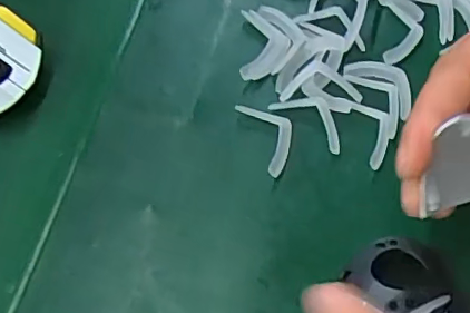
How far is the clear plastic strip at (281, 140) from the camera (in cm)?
34.4
